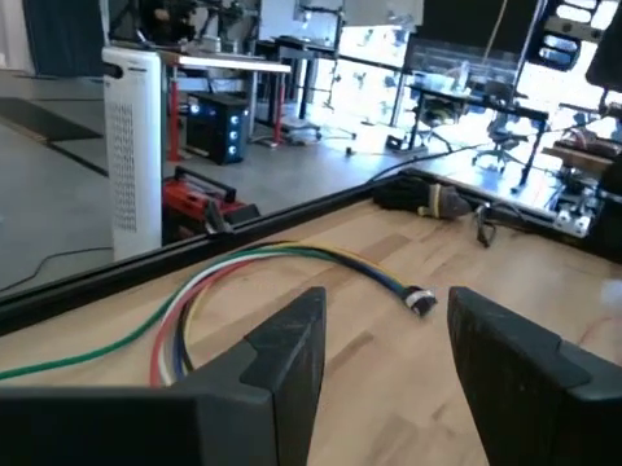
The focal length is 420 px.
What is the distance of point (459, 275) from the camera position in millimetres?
507

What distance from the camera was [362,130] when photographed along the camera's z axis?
17.011ft

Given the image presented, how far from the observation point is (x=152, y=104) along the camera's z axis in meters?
1.433

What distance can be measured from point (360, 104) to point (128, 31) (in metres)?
2.519

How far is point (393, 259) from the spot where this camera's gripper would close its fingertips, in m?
0.423

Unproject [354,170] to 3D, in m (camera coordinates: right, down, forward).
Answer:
(0.451, -0.641, 4.273)

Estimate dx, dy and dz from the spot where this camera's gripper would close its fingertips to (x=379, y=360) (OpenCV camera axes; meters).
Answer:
(0.035, 0.086, 0.236)

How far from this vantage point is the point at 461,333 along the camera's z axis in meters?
0.092

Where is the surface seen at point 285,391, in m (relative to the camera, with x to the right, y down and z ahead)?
(-0.004, 0.024, 0.065)

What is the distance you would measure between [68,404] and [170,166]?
12.164 ft

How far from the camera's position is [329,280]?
45.6 cm

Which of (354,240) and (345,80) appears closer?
(354,240)

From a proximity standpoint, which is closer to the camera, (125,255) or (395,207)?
(395,207)

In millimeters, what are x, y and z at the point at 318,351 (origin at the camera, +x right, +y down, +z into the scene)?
(2, 26, 91)

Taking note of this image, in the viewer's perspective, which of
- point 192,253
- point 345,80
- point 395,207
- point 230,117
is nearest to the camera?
point 192,253

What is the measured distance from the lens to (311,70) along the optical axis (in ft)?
16.408

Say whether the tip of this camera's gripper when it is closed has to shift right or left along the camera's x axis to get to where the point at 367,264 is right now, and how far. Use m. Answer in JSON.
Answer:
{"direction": "right", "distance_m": 0.044}

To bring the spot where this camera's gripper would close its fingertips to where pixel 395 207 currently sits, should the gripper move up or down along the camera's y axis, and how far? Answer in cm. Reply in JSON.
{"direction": "up", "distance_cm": 6.2}

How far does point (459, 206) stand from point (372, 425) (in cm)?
46.4

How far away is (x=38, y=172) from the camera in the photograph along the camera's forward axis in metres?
3.036

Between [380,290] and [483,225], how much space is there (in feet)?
1.026

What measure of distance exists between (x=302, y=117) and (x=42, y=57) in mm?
3004

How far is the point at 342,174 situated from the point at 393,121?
51.66 inches

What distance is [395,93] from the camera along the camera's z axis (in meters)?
4.857

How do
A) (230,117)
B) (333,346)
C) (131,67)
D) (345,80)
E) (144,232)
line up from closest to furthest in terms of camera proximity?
(333,346)
(131,67)
(144,232)
(230,117)
(345,80)

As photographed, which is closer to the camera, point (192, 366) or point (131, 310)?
point (192, 366)

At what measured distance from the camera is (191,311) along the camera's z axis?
37.1 cm
